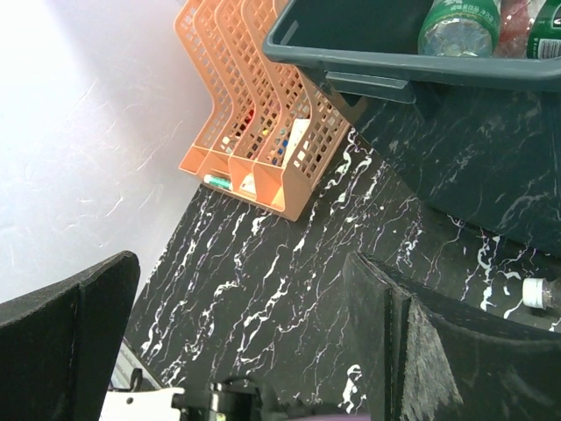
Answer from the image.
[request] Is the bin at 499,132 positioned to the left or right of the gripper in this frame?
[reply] right
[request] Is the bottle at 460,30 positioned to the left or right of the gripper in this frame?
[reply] right
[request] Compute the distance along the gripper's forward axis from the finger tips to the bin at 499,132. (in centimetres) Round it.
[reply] 13 centimetres
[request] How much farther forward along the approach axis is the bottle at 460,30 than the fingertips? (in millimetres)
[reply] 241 millimetres
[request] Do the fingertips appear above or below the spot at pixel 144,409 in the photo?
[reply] above
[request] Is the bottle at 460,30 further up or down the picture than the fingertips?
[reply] up
